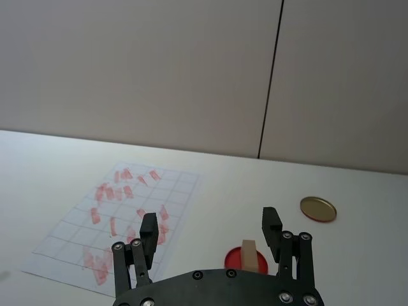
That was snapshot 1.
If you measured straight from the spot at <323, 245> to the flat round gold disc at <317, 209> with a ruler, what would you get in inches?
Around 3.2 in
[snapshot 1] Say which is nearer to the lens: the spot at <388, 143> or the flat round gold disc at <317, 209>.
The flat round gold disc at <317, 209>
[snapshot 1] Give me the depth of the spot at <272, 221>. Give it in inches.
Around 6.4 in
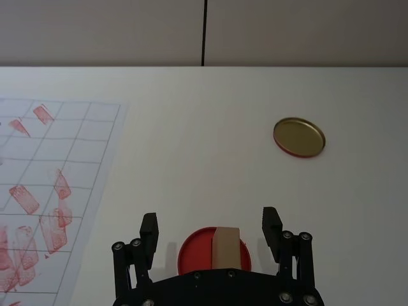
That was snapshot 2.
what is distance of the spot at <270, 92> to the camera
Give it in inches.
Around 14.9 in
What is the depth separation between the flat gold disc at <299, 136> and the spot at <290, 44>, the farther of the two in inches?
Around 3.3 in
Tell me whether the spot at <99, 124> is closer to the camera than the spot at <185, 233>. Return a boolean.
False
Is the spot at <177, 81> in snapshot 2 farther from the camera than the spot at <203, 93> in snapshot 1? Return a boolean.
False
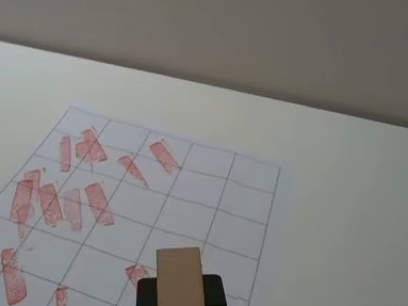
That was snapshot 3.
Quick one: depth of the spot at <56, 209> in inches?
Around 12.2 in
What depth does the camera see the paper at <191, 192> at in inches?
Around 13.1 in
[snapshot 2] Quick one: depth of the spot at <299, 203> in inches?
Around 11.2 in
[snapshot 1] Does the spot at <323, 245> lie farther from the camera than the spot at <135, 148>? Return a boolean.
False
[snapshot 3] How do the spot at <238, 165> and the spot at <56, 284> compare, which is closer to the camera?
The spot at <56, 284>
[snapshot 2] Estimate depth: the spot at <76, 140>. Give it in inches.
Around 12.2 in
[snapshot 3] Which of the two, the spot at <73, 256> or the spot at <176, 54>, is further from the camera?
The spot at <176, 54>
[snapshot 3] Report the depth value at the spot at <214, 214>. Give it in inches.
Around 12.7 in
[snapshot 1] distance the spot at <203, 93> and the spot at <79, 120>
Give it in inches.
Around 13.6 in
